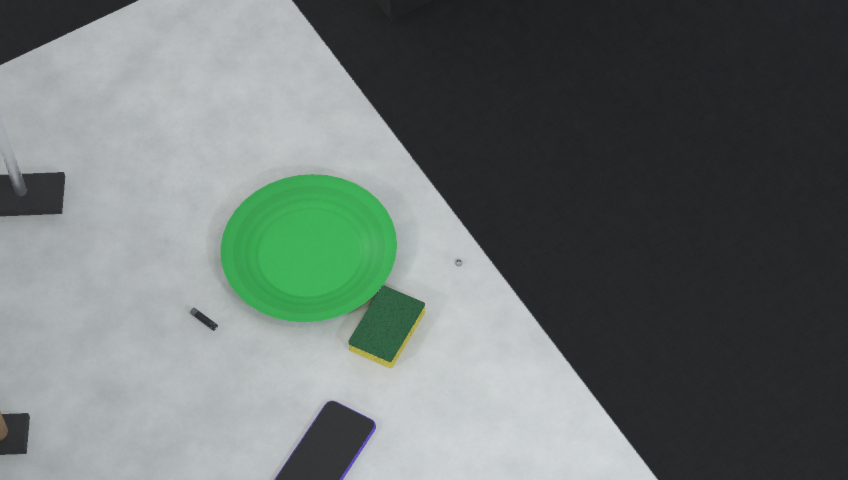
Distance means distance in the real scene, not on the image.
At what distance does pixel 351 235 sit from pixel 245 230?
150 millimetres

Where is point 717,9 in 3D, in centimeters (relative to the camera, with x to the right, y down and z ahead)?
(59.3, -46.6, 397.3)

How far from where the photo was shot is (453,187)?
3749mm

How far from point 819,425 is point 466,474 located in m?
1.082

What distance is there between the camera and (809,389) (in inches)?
137.35

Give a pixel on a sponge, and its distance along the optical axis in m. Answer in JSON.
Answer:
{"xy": [386, 326], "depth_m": 2.674}

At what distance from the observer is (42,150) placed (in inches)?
113.53

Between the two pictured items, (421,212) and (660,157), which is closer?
(421,212)

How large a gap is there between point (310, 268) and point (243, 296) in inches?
4.19

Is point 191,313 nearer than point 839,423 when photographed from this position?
Yes

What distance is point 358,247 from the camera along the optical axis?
2.771 meters

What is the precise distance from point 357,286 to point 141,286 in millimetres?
304

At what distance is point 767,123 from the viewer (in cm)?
381.3

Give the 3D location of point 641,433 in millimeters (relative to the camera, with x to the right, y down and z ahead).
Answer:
(382, 340, 3449)

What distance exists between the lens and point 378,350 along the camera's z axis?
2654mm

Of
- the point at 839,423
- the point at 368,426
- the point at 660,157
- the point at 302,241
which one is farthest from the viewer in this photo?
the point at 660,157

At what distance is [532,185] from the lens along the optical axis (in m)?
3.747

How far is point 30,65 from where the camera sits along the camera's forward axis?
9.751 ft
